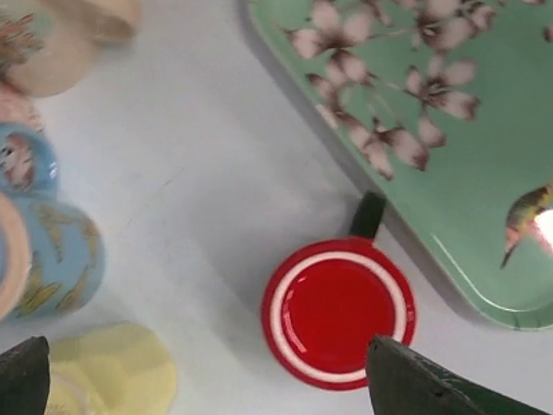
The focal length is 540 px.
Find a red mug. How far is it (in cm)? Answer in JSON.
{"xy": [338, 312], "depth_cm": 28.5}
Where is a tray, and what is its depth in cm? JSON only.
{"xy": [465, 156], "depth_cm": 34.5}
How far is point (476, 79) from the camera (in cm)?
34.3
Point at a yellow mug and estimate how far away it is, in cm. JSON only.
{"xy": [109, 393], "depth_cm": 29.1}
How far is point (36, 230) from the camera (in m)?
0.300
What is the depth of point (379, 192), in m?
0.351
